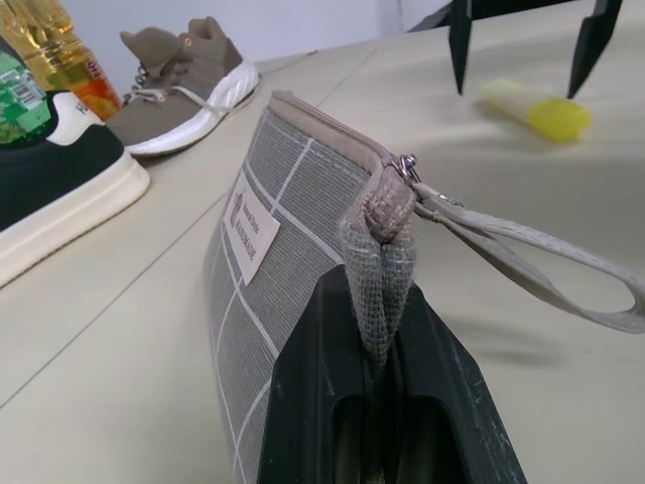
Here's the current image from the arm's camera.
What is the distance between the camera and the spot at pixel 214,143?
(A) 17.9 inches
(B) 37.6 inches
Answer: A
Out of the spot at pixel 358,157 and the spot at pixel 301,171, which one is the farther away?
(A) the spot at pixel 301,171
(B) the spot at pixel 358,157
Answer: A
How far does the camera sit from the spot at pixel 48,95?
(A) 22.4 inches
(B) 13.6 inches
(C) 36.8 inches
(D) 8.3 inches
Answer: B
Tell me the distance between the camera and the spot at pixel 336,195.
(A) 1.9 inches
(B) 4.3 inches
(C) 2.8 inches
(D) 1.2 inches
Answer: B
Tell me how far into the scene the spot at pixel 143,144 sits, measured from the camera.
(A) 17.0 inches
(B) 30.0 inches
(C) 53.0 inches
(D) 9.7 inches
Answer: A
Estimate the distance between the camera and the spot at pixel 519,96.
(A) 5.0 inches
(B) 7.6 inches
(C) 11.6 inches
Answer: C
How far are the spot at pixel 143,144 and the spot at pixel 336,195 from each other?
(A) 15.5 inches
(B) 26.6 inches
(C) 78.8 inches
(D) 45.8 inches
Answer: A
